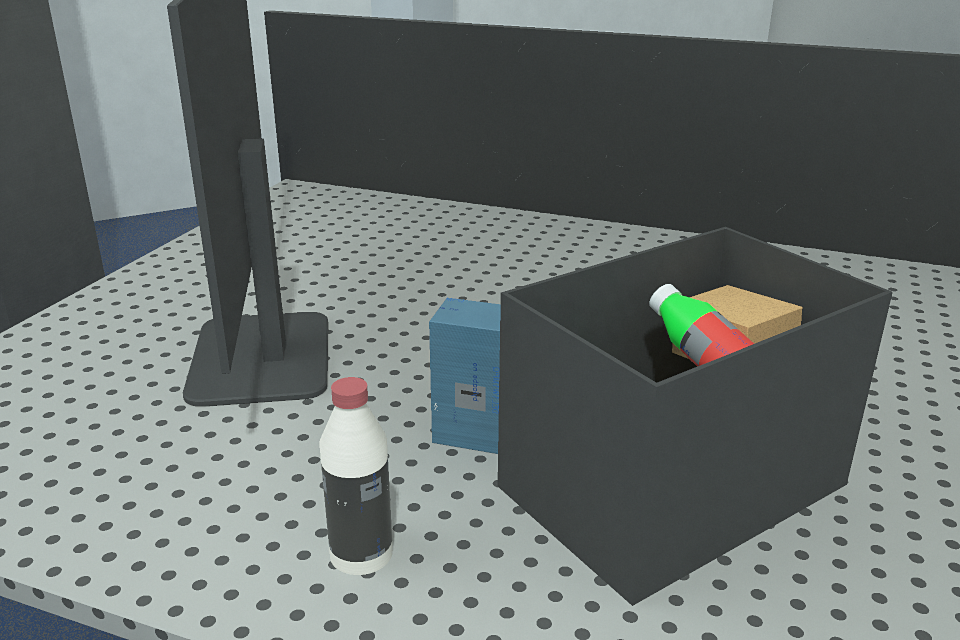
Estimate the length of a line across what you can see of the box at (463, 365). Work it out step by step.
Physical size ≈ 16.1 cm
Edges: (462, 447), (465, 300)
Size in the image = sqrt((465 - 462)^2 + (447 - 300)^2) = 147 px
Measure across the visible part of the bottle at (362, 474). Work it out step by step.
Physical size ≈ 5.5 cm
Edges: (323, 478), (388, 473)
Size in the image = sqrt((388 - 323)^2 + (478 - 473)^2) = 65 px
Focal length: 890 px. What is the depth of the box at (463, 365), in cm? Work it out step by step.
Depth = focal length * physical size / size in the image = 890 * 16.1 / 147 = 97.5 cm
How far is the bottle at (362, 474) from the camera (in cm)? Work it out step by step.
Depth = focal length * physical size / size in the image = 890 * 5.5 / 65 = 75.3 cm
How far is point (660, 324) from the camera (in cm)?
95.4
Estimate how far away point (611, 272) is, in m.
0.88
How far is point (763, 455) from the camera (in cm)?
79.3
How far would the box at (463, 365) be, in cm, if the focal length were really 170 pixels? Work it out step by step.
Depth = focal length * physical size / size in the image = 170 * 16.1 / 147 = 18.6 cm
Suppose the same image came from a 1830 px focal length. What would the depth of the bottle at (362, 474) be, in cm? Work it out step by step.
Depth = focal length * physical size / size in the image = 1830 * 5.5 / 65 = 154.8 cm
